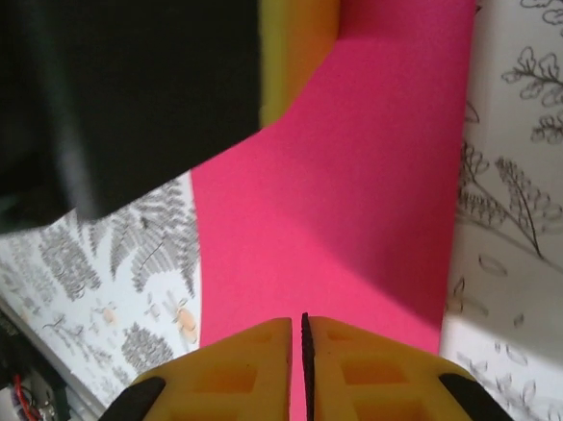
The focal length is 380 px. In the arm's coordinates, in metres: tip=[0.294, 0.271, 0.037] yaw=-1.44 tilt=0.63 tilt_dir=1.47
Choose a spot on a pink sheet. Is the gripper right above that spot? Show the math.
Pink sheet: pixel (325, 213)
Going straight down, the gripper lands at: (347, 286)
Error right in the image ≈ -0.007 m
Error up in the image ≈ 0.022 m
Image right, in the arm's axes = (cos(yaw), sin(yaw)) = (cos(-1.44), sin(-1.44)) = (0.130, -0.991)
Image up, in the arm's axes = (-sin(yaw), cos(yaw)) = (0.991, 0.130)
Move = error right × image right + error up × image up = -0.007 × (0.130, -0.991) + 0.022 × (0.991, 0.130) = (0.021, 0.010) m
Target = tip + move = (0.294, 0.271) + (0.021, 0.010) = (0.315, 0.281) m
Distance to move = √(0.021² + 0.010²) = 0.023 m
Lined up (within 0.02 m)? 0.023 ≥ 0.02, so no
